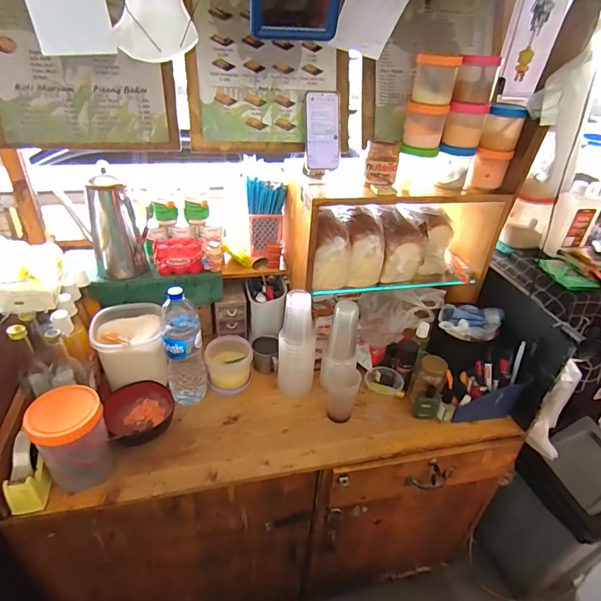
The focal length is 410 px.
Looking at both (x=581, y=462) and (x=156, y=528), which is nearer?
(x=156, y=528)

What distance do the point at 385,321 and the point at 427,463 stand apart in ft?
1.212

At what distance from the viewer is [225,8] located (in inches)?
33.90

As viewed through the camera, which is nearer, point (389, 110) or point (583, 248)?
point (389, 110)

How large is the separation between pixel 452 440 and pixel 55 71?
3.854 feet

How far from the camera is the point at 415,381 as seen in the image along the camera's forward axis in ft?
3.506

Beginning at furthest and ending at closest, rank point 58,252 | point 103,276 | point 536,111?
point 103,276
point 58,252
point 536,111

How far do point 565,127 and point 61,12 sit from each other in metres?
0.920

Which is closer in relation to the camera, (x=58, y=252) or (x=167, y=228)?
(x=58, y=252)

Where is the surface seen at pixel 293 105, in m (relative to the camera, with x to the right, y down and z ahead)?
(-0.016, -0.440, 0.935)

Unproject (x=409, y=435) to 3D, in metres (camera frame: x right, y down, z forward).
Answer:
(0.267, 0.330, 1.003)

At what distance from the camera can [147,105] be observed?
2.843ft

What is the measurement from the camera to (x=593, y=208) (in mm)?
1097

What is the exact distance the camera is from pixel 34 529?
84.7cm

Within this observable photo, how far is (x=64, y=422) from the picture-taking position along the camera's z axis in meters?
0.770

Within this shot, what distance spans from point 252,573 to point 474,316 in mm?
953

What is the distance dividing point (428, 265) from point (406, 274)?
3.29 inches

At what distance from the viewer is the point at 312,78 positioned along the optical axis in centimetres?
92.8

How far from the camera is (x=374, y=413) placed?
1.029m

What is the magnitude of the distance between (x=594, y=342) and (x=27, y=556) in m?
1.450

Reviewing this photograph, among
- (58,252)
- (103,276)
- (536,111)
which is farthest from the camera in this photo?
(103,276)

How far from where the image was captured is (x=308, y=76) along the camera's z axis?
0.925 m

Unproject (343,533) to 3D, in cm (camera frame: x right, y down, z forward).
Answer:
(12.2, 66.3, 117.3)
